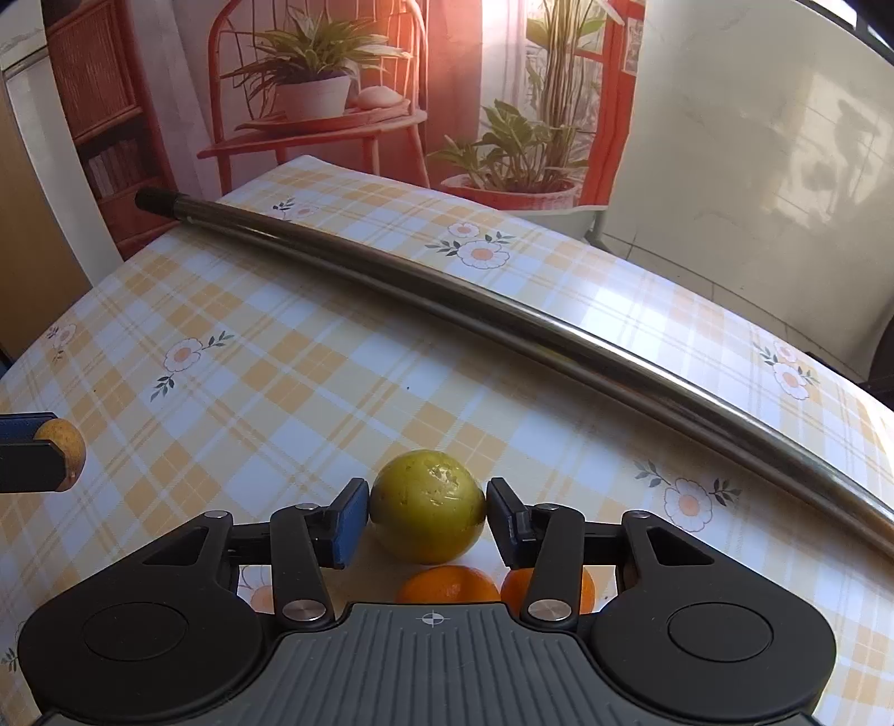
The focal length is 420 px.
width (the yellow-green fruit at (426, 502)) (centimetres):
3.8
the yellow-green fruit at (426, 502) range from camera (centimetres):
12.9
